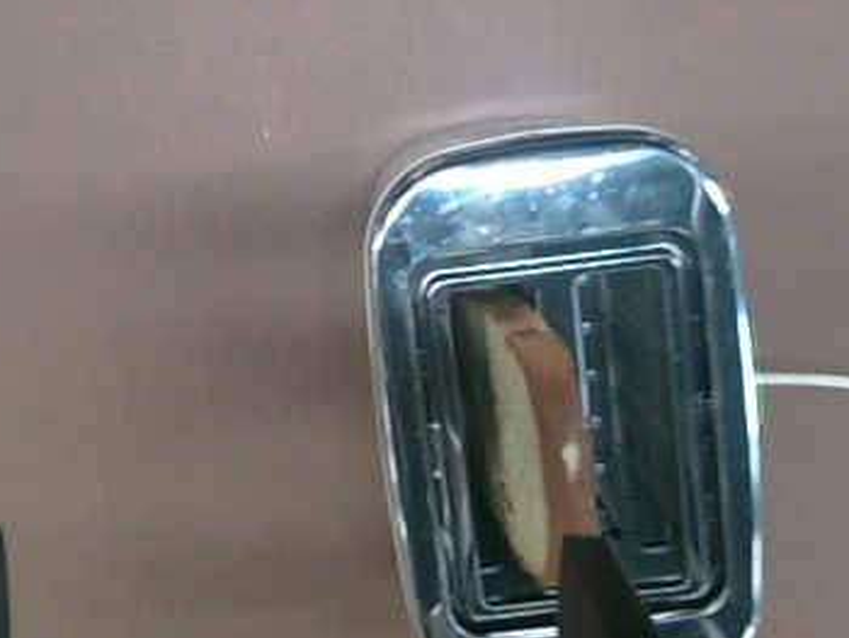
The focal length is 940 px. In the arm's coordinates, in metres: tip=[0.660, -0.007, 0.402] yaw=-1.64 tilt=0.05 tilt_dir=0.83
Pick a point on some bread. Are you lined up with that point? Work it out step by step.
Bread: at (534, 476)
Spot straight below the gripper: (358, 256)
Gap right in the image ≈ 0.071 m
Gap up in the image ≈ -0.055 m
Image right, in the arm's axes = (cos(yaw), sin(yaw)) = (cos(-1.64), sin(-1.64)) = (-0.069, -0.998)
Image up, in the arm's axes = (-sin(yaw), cos(yaw)) = (0.998, -0.069)
Move = gap right × image right + gap up × image up = 0.071 × (-0.069, -0.998) + (-0.055) × (0.998, -0.069) = (-0.060, -0.067) m
New position = tip + move = (0.660, -0.007) + (-0.060, -0.067) = (0.600, -0.074) m
Length of the move = √((-0.060)² + (-0.067)²) = 0.090 m
Lined up (within 0.02 m)? 0.090 ≥ 0.02, so no
